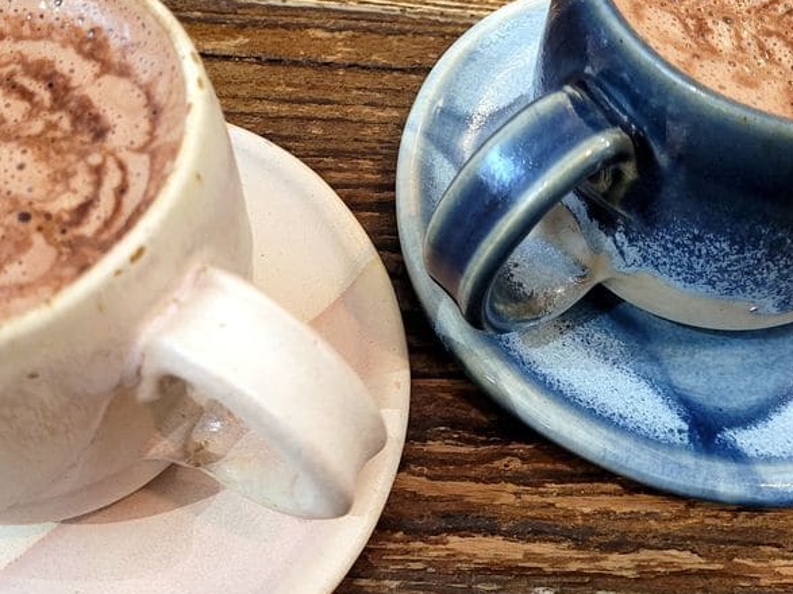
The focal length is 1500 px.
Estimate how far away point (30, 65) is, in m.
0.29
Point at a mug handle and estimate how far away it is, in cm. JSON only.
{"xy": [266, 393], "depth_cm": 23.9}
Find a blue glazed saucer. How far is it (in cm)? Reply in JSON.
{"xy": [722, 384], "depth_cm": 32.4}
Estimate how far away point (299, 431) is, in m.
0.24
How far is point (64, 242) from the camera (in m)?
0.26
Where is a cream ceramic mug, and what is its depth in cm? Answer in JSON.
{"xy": [49, 354], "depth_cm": 24.1}
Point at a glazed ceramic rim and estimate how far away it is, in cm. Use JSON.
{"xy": [15, 320], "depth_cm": 23.8}
